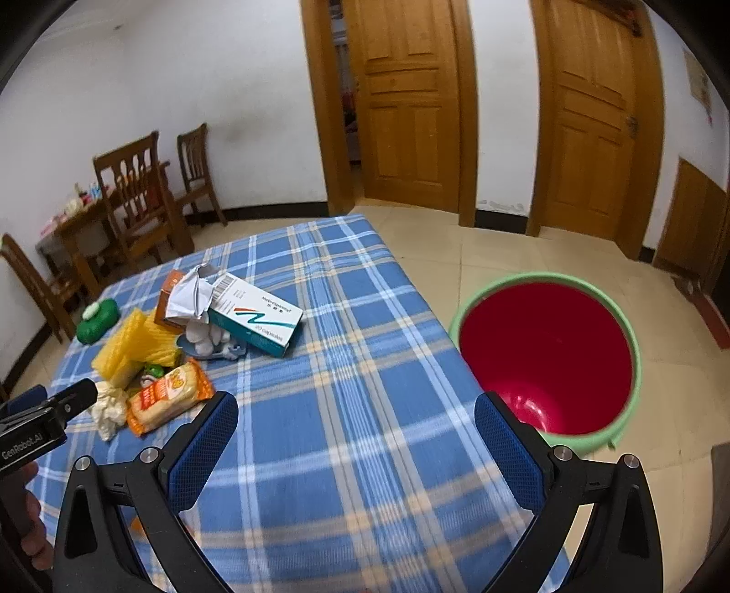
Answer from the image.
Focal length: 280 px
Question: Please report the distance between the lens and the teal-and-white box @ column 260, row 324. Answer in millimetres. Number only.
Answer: 231

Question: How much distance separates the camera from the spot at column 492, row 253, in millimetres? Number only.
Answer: 1383

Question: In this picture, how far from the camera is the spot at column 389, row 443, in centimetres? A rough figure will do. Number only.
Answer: 17

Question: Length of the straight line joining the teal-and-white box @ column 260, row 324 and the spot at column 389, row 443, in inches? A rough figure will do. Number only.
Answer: 6

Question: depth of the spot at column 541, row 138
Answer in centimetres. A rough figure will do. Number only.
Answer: 112

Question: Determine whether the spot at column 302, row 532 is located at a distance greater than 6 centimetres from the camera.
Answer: Yes

